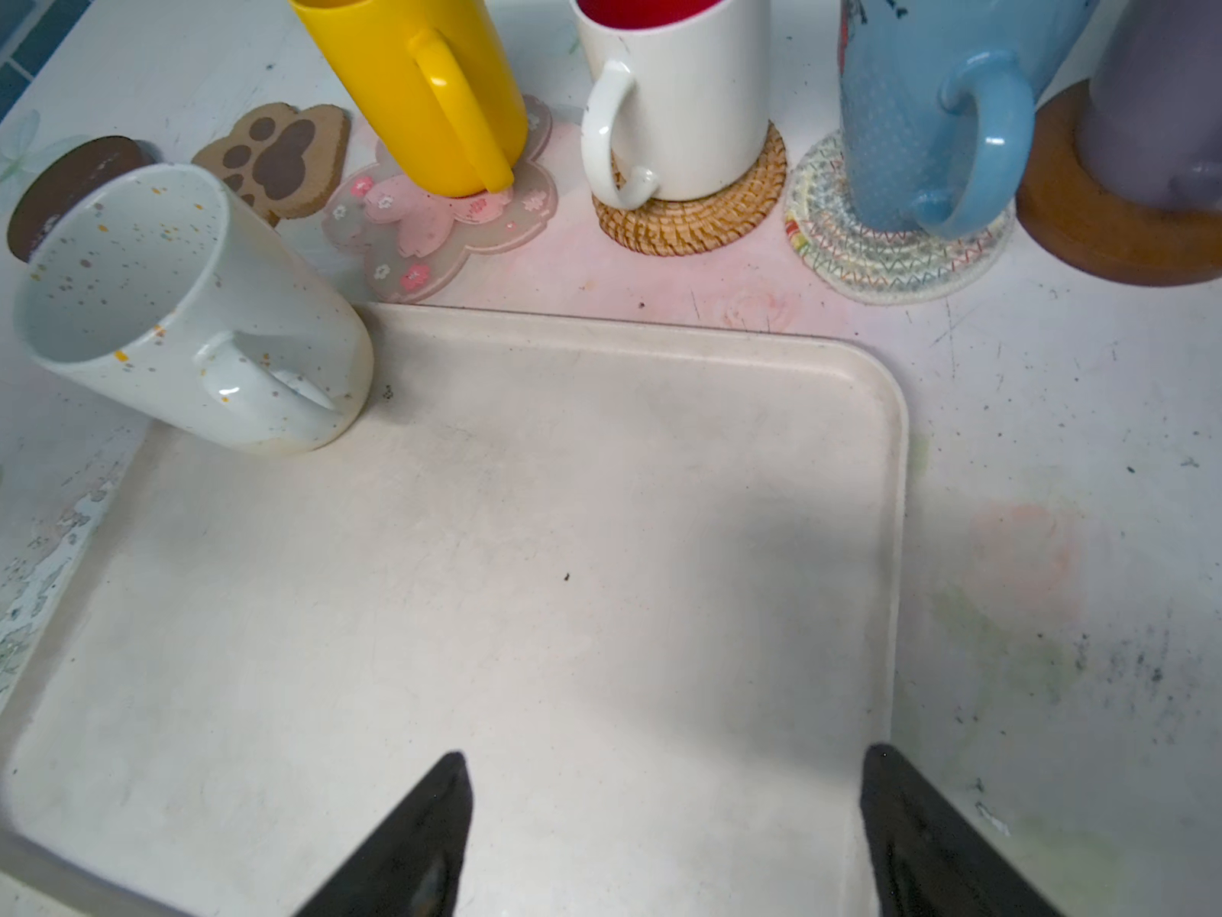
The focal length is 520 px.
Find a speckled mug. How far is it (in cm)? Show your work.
Position in the image: (192, 318)
Endpoints: (145, 413), (236, 199)
Size in the image = sqrt((236 - 145)**2 + (413 - 199)**2) = 233 px
True size ~ 8.5 cm
Distance = focal length * true size / size in the image = 520 * 8.5 / 233 = 19.0 cm
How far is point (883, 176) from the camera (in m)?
0.215
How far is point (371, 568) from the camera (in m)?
0.241
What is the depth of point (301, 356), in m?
0.225
